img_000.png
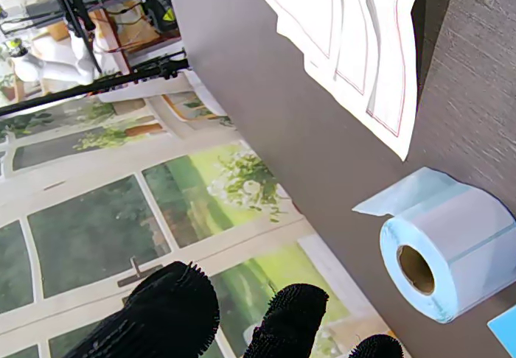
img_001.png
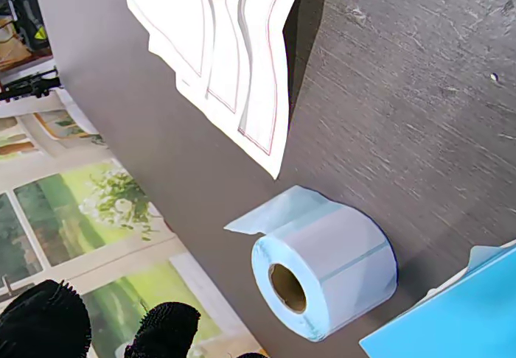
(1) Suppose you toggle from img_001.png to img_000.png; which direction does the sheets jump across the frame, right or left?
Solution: right
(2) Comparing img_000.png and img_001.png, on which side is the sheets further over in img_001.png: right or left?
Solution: left
